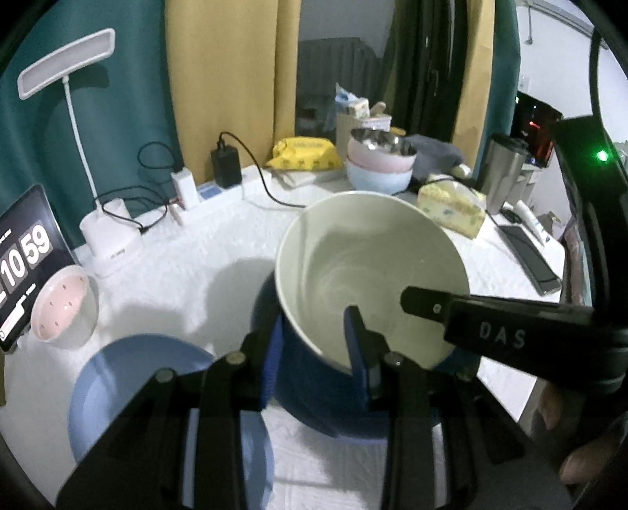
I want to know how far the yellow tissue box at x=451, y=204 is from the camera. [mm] 326 millimeters
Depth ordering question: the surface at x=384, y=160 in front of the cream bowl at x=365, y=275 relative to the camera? no
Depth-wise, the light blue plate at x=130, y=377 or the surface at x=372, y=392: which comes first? the surface at x=372, y=392
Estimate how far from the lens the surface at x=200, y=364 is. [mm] 173 millimeters
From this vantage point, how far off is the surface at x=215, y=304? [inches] 10.0 inches
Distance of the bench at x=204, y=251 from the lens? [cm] 31.4 centimeters
